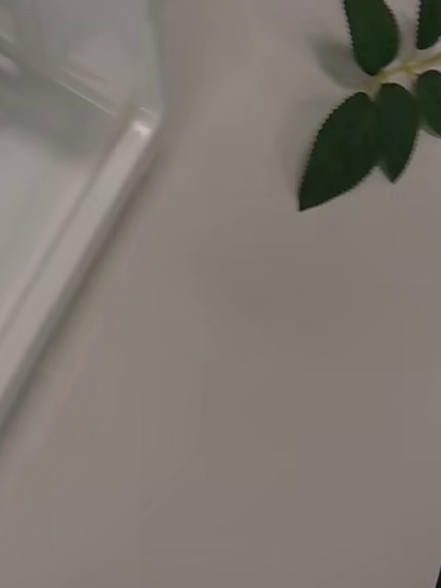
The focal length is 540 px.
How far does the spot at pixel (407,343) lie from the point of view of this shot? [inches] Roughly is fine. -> 13 in
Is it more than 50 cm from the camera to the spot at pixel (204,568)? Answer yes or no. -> no
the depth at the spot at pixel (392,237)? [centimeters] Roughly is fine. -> 33 cm
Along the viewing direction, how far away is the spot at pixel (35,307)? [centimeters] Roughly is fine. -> 27 cm
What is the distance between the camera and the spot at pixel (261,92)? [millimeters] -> 310 mm
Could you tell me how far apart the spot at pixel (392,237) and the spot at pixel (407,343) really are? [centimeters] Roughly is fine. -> 6 cm
